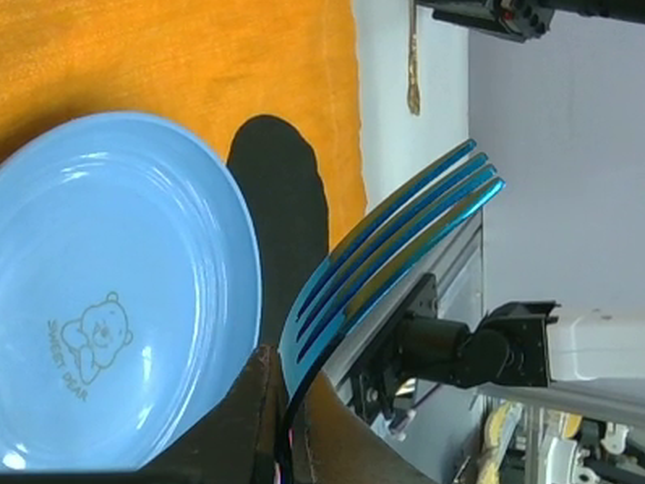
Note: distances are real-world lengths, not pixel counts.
Please give distance of the spot at pixel (217,60) from the spot at pixel (627,410). Roughly is fine. Write numbers in words. -> seven hundred sixty-two millimetres
Tell me the distance between the camera and the spot at pixel (344,269). Roughly is fine. Write numbers in words. -> one hundred one millimetres
Find the distance between the spot at pixel (266,16) and the camera. Roughly is fine. Write numbers in words. -> three hundred eighty millimetres
How distant is the spot at pixel (318,258) from the spot at pixel (20,267)? Roughly is fine. Write numbers in words. -> two hundred fifty-nine millimetres
From this vantage point, how far off is the spot at pixel (198,229)? Roughly is fine. Write numbers in words. -> three hundred twenty-nine millimetres
What is the distance between the camera and the spot at pixel (318,258)? Roughly is fine. Write numbers in words. -> four hundred seventy-three millimetres
how far is it the spot at pixel (344,269) to the spot at pixel (198,229)
Roughly is fine. Write numbers in words. -> two hundred thirty-eight millimetres
Is the gap between the camera and the spot at pixel (627,410) smaller than 2000 millimetres? -> yes
